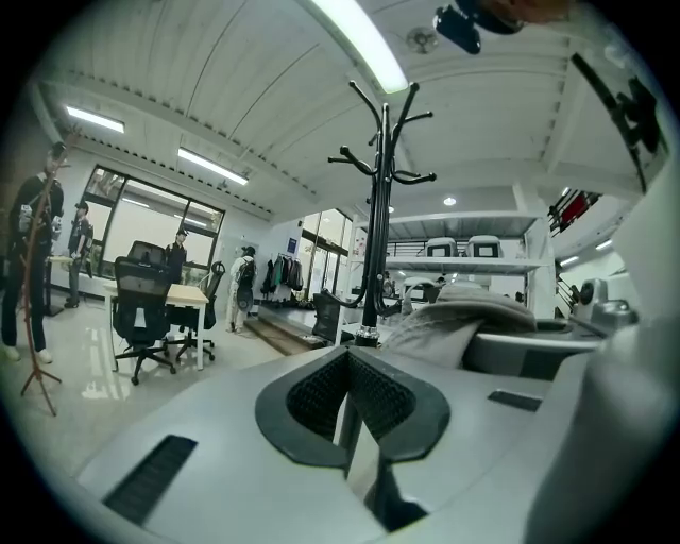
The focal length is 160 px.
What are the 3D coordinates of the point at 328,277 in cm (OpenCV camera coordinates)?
(-43.0, 23.3, 542.3)

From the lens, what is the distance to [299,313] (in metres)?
3.70

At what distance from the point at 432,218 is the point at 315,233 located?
4.11 m

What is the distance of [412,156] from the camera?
1729 millimetres

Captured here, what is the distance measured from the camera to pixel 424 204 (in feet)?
7.80

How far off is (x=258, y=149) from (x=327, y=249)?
146.73 inches

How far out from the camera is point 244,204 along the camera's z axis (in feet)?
11.44

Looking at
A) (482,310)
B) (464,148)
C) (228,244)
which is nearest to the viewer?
(482,310)

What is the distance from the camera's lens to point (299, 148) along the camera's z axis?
1.86m

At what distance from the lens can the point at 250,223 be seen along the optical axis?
12.077ft

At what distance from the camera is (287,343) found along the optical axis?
2249 mm

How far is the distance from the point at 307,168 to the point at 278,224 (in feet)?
7.47

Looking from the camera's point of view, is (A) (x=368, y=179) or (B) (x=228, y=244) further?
(B) (x=228, y=244)

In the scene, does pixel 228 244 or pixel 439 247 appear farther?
pixel 228 244

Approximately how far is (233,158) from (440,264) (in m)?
3.23

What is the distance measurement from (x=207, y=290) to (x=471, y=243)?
278.5 cm

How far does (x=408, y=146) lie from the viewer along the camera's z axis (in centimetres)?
158.4

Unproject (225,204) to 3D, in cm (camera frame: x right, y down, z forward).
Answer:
(-279.7, -161.2, 322.8)

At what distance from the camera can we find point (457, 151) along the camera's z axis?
1435mm

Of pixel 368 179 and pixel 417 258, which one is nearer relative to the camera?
pixel 417 258

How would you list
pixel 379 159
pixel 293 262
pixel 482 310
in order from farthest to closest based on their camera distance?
pixel 293 262 > pixel 379 159 > pixel 482 310

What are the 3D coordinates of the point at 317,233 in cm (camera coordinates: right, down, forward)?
(-78.4, -122.2, 505.9)

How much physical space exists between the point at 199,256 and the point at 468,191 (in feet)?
18.01
